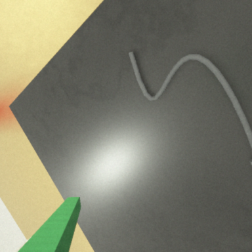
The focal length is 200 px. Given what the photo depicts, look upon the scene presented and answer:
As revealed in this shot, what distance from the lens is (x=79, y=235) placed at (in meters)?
2.545

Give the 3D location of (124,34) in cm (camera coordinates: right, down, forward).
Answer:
(-0.2, -11.3, 24.9)

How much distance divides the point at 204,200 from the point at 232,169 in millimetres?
67

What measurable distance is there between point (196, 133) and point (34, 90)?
32.5 centimetres

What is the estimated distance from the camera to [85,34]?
0.930ft

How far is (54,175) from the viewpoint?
19.41 inches

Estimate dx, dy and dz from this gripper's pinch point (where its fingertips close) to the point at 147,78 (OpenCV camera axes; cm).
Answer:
(0.2, -10.7, 13.2)

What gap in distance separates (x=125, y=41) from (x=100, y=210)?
348mm

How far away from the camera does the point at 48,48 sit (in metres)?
1.582

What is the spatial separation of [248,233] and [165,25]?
0.278 meters

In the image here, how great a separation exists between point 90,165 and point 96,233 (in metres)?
0.204

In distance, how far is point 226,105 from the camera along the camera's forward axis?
211 mm

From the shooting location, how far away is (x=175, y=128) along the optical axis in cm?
25.7

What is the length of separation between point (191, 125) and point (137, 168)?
0.125 meters

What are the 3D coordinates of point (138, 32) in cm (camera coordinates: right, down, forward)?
(1.5, -11.1, 23.7)

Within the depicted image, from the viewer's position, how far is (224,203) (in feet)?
0.840

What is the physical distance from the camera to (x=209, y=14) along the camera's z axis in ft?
0.620

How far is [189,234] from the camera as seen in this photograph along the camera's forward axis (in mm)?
313

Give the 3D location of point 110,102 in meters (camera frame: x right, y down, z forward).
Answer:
(-0.023, -0.035, 0.304)
